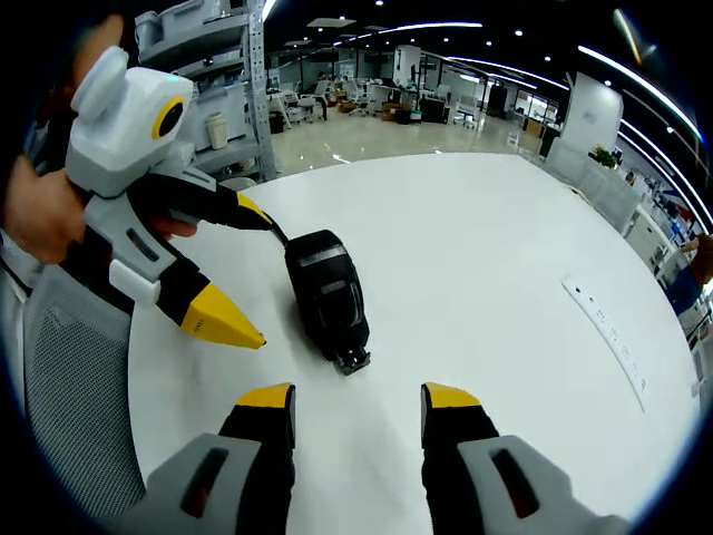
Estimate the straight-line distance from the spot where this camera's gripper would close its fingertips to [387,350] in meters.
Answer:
0.079

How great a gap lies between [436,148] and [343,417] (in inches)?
135.70

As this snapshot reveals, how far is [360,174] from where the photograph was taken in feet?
1.414

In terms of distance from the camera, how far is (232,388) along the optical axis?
0.168 meters

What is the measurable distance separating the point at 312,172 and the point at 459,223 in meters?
0.299

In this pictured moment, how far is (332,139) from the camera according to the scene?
2.987 m

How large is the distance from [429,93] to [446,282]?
17.678 feet

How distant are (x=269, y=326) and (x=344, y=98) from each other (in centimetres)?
569.1

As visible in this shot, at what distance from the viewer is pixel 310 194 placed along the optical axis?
0.377 m

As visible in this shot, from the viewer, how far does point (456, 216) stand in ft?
1.139

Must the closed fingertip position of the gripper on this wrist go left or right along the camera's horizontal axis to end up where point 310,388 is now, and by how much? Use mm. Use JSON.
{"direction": "left", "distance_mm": 46}

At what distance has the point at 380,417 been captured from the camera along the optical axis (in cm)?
16.2

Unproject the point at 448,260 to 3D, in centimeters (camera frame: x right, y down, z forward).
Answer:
(10.9, -1.9, 27.9)

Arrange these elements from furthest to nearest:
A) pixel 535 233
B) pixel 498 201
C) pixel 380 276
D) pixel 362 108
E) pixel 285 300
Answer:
pixel 362 108
pixel 498 201
pixel 535 233
pixel 380 276
pixel 285 300

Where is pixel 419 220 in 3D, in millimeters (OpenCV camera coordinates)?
(86, -81, 334)

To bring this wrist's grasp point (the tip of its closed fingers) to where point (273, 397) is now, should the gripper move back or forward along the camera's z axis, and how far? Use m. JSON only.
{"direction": "back", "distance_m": 0.037}

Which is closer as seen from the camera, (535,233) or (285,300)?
(285,300)

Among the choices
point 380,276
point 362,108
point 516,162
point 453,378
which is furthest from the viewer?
point 362,108

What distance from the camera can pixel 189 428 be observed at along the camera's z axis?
0.440 ft

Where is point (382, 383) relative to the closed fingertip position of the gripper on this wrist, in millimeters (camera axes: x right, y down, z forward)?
(14, 28, 56)

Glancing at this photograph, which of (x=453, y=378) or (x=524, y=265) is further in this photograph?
(x=524, y=265)

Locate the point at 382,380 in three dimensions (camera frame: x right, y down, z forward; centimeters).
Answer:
(1.8, 8.8, 18.3)

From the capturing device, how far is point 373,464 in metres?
0.135

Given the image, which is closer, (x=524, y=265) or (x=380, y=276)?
(x=380, y=276)

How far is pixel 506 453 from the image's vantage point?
41mm

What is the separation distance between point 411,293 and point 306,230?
0.538ft

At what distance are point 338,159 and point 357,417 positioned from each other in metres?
2.679
